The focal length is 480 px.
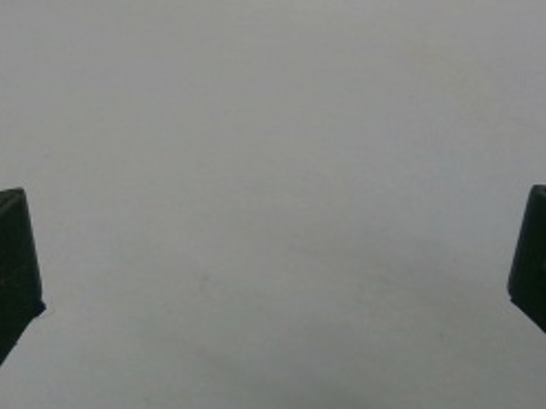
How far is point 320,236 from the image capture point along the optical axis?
0.17 metres

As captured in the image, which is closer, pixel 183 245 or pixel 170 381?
pixel 170 381

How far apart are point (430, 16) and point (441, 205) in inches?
6.03

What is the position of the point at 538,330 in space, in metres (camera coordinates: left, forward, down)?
(-0.078, 0.146, 0.038)

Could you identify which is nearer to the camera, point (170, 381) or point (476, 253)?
point (170, 381)

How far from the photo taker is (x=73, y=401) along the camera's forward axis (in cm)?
13.2

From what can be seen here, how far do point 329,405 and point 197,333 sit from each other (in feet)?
0.15

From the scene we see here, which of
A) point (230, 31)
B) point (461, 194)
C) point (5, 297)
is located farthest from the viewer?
point (230, 31)

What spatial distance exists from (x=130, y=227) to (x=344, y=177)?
0.09 metres

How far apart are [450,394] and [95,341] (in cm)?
10.5

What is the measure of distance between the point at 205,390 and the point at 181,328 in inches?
0.86

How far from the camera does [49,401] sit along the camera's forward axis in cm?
13.2

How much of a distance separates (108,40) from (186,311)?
19.6 cm

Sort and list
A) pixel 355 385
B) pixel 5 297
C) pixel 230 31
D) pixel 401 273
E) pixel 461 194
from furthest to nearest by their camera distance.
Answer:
pixel 230 31 > pixel 461 194 > pixel 401 273 > pixel 355 385 > pixel 5 297

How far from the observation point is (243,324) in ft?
0.49

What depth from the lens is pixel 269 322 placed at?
149 mm

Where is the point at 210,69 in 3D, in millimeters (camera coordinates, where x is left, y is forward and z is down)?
(33, 253, -72)

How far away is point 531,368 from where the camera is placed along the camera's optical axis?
138 millimetres

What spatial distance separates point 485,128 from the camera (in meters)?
0.21

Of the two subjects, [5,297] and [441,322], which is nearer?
[5,297]

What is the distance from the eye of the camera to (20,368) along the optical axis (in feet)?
0.46

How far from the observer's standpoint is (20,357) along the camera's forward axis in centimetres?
14.1

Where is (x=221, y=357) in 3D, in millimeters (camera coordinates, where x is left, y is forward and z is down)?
(16, 141, 46)
